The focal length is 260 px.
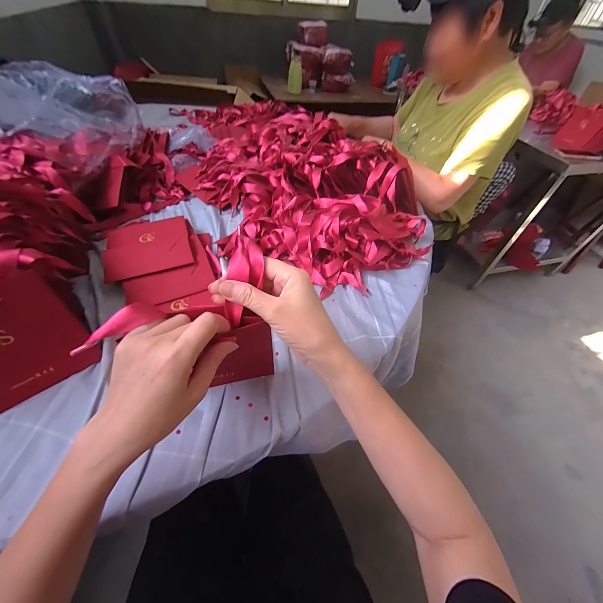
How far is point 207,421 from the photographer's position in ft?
1.050

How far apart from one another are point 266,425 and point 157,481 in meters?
0.124

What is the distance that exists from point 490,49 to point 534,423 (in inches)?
54.85

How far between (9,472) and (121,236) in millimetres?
364

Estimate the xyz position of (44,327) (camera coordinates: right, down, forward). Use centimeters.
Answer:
(-30.8, 3.1, 31.8)

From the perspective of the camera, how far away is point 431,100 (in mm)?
766

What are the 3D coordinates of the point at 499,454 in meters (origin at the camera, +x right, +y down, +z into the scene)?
(0.771, 0.597, 1.031)

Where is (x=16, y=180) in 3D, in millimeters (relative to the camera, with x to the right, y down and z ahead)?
(-437, -186, 405)

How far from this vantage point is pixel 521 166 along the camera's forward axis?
2.133 metres

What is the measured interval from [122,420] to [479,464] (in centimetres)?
126.6

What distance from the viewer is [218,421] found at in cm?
32.2

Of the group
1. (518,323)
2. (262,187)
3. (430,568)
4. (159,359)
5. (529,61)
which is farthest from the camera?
(529,61)

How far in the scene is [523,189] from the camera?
2.075 m

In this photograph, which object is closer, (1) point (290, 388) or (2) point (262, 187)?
(1) point (290, 388)

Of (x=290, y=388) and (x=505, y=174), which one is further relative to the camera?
(x=505, y=174)

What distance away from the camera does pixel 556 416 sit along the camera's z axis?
1.159m

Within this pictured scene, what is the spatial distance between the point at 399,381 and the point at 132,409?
56.3cm

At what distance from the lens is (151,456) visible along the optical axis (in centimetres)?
29.3

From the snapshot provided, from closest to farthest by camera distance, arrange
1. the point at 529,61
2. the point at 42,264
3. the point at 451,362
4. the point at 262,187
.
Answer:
the point at 42,264 → the point at 262,187 → the point at 451,362 → the point at 529,61

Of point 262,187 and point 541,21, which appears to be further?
point 541,21

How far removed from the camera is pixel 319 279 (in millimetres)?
478

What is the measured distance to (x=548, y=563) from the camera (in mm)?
850

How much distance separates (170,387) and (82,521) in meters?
0.111
